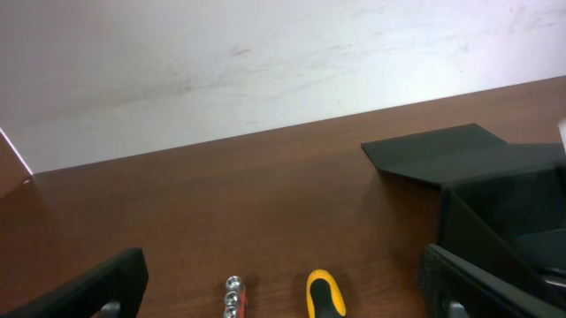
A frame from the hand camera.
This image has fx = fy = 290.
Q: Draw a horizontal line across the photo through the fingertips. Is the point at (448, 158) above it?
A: Yes.
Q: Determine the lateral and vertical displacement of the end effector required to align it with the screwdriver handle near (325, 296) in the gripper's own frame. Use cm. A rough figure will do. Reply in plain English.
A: Needs 3cm right and 13cm down to point at the screwdriver handle near (325, 296).
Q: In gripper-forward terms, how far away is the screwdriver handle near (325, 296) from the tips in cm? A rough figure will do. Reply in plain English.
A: 9cm ahead.
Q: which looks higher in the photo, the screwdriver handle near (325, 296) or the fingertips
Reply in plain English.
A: In the photo, the fingertips appear higher than the screwdriver handle near (325, 296).
